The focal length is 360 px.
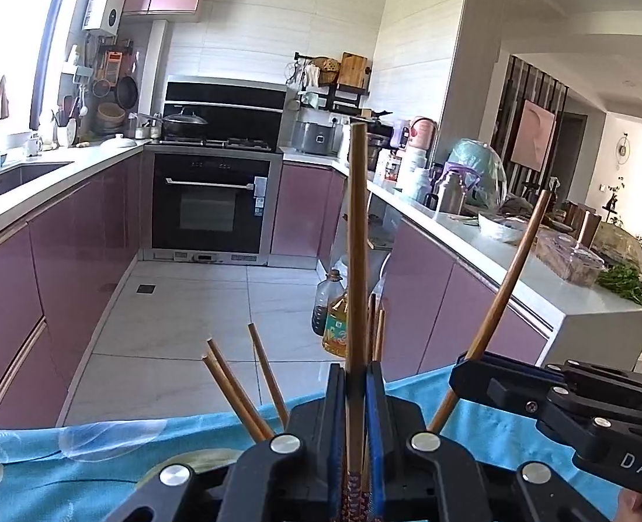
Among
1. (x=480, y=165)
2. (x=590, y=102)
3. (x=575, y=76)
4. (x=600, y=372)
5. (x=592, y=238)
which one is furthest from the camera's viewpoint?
(x=590, y=102)

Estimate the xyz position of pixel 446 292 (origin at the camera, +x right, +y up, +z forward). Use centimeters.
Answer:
(38.1, -9.4, 104.7)

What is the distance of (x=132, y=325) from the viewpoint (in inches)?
64.01

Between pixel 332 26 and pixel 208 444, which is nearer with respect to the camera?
pixel 208 444

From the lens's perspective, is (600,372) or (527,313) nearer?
(600,372)

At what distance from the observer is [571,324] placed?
0.61m

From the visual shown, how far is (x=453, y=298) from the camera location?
1.01 m

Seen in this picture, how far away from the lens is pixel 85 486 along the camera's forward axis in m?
0.24

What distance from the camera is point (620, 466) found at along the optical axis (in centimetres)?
7.1

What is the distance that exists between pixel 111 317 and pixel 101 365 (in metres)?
0.39

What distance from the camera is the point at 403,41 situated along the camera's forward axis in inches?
81.47

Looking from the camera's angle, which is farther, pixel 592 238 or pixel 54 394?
pixel 592 238

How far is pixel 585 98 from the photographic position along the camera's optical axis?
10.634ft

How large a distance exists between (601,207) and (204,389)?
4943mm

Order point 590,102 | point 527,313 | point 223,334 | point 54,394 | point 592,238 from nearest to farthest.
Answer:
1. point 527,313
2. point 54,394
3. point 592,238
4. point 223,334
5. point 590,102

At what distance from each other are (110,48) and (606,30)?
3419 mm

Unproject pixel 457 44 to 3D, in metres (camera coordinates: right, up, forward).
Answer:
(0.658, 1.112, 1.492)

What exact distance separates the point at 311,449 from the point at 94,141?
262.5cm

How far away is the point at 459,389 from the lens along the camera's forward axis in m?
0.14

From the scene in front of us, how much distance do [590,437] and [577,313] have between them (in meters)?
0.69

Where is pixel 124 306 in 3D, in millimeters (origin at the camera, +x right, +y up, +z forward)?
(-1092, -230, 1763)

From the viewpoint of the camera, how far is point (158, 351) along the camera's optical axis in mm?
1502

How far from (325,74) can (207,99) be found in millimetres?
904
